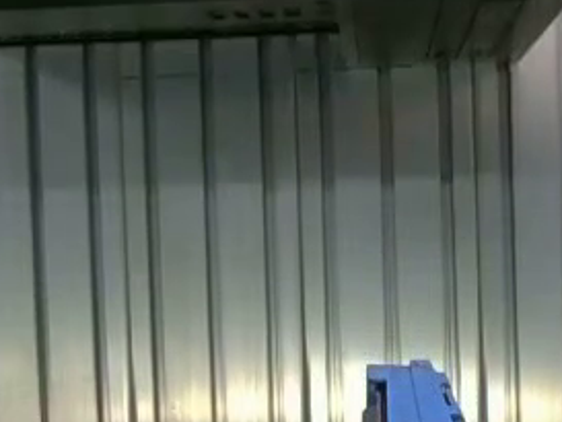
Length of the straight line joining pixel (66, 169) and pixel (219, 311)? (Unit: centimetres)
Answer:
14.1 cm
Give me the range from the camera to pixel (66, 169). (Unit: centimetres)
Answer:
56.7 cm
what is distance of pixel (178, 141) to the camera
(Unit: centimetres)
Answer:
55.7 cm
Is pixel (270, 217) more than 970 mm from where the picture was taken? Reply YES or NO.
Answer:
NO
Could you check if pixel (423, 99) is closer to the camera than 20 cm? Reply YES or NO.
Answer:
NO
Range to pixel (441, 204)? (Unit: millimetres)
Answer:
533 mm
